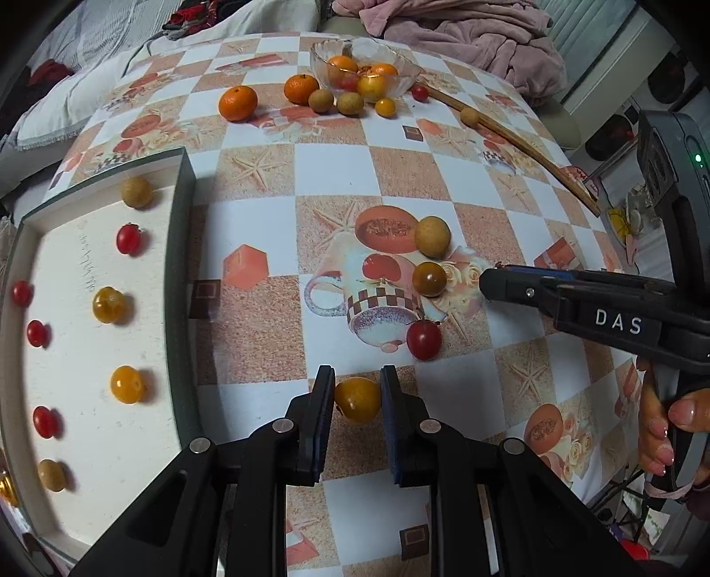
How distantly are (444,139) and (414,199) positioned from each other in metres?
0.115

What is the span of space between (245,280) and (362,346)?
8.3cm

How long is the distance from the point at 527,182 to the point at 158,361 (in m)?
0.396

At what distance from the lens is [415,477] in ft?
0.212

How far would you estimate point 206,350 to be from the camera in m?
0.141

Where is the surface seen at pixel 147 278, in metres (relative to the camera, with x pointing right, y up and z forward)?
(-0.138, 0.016, 0.140)

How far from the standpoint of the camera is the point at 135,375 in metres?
0.111

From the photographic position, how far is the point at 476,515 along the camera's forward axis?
0.137 ft

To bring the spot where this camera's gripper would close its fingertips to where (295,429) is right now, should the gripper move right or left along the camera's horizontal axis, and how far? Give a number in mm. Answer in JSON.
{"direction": "left", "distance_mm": 19}

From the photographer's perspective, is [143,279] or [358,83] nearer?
[143,279]

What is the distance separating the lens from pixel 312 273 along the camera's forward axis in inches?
6.68

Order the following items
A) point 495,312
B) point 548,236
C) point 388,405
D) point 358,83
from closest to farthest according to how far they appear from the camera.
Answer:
point 388,405
point 495,312
point 358,83
point 548,236

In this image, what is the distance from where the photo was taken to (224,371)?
0.140 metres

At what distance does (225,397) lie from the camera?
0.136m

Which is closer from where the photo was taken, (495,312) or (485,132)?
(495,312)

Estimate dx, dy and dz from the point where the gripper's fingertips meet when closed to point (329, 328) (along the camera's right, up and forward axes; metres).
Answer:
(-0.017, 0.020, 0.031)

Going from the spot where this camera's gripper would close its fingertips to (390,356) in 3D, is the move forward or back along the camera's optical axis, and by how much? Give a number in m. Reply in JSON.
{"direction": "forward", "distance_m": 0.033}

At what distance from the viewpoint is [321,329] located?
0.526 ft

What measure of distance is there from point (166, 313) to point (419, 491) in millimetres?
176

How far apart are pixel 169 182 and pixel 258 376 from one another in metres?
0.166

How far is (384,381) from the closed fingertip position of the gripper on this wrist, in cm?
2.6

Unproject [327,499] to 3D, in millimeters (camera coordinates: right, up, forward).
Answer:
(-17, -114, 129)

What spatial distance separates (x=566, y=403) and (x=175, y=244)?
1.056 ft

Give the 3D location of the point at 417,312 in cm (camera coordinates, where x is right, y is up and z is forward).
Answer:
(3.9, -0.6, 17.6)

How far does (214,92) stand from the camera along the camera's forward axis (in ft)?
0.701

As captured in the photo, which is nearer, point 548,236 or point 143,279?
point 143,279

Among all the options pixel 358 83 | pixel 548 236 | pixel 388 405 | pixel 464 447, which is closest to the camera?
pixel 464 447
